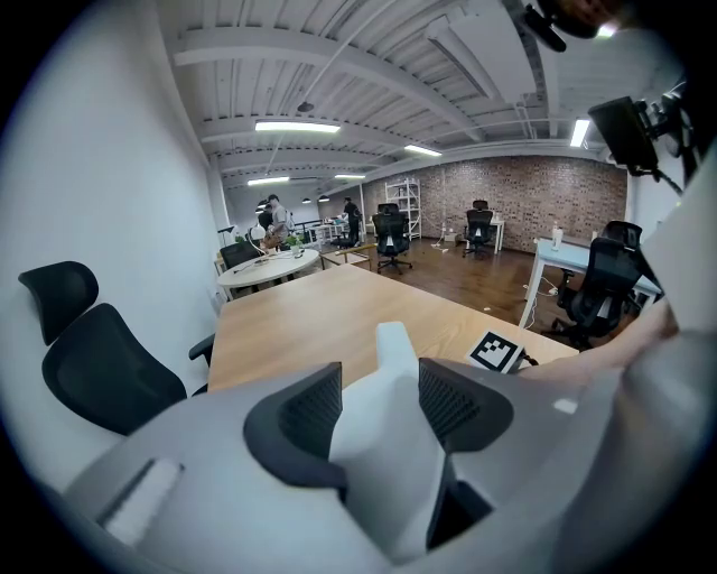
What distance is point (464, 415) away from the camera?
0.189 ft

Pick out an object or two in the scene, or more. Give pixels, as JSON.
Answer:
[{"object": "kettle", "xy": [388, 415]}]
